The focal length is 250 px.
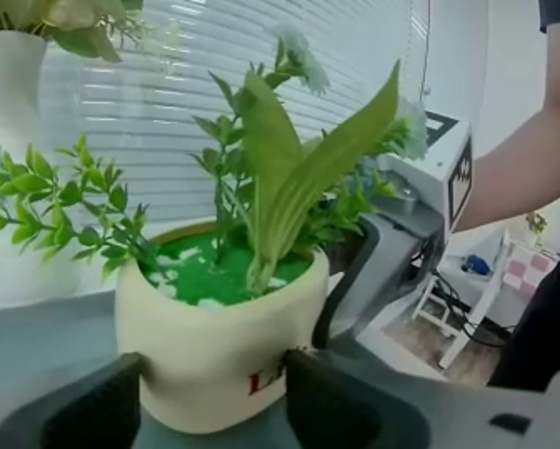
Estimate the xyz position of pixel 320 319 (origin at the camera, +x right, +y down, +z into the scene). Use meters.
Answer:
(0.021, 0.045, 0.119)

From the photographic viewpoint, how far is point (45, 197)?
0.239 feet

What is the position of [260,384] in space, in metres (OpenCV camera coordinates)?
(-0.005, 0.067, 0.094)

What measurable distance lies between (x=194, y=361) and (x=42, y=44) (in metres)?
0.198

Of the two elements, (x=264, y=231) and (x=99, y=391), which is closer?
(x=99, y=391)

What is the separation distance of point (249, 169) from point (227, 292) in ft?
0.163

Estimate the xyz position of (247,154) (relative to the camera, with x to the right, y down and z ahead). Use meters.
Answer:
(-0.012, -0.028, 0.098)

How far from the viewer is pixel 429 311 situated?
1.596 meters

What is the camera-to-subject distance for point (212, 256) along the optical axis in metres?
0.102

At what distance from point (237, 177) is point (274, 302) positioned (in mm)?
51

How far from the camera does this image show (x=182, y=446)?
0.084m

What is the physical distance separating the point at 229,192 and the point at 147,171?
0.289 metres

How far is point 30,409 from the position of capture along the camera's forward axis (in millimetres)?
29

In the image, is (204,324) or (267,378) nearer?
(204,324)

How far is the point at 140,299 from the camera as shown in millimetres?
77

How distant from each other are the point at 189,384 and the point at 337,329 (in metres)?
0.072

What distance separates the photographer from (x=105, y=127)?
26.5 centimetres

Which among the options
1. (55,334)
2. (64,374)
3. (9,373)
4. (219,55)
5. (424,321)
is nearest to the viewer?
(64,374)

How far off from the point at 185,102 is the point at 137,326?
1.116 feet

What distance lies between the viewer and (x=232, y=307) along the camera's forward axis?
80mm

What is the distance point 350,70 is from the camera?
0.514m

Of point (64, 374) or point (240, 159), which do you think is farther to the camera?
point (240, 159)

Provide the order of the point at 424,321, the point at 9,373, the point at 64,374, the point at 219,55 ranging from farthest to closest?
the point at 424,321 → the point at 219,55 → the point at 9,373 → the point at 64,374
